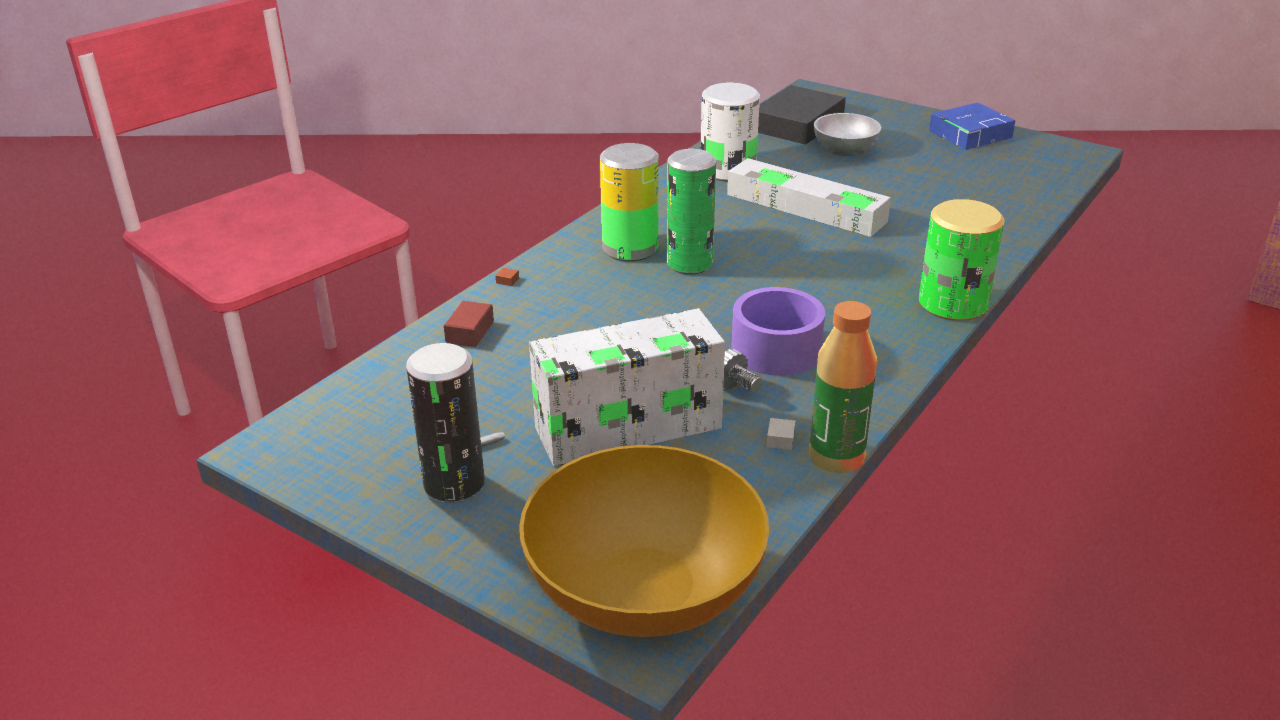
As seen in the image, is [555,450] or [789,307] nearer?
[555,450]

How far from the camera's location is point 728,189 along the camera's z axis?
1.489 metres

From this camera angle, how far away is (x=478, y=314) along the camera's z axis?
1.213m

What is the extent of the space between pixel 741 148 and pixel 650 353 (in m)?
0.568

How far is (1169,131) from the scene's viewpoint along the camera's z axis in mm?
3892

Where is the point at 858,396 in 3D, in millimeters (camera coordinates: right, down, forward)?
(184, 31, 985)

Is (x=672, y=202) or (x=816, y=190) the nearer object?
(x=672, y=202)

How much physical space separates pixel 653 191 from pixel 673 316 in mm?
289

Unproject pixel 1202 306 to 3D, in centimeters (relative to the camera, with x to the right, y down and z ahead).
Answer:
(142.7, -13.6, 296.0)

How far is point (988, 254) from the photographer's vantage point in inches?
47.06

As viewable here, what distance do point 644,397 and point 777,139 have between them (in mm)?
725

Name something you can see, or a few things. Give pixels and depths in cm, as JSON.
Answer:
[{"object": "bottle", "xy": [843, 391], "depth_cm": 98.1}]

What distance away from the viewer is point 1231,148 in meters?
3.773

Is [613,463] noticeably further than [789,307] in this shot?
No

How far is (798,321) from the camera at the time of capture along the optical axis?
3.965 feet

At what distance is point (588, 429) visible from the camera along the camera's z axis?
3.381 ft

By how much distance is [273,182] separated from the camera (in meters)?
2.534

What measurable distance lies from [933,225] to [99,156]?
3339 mm
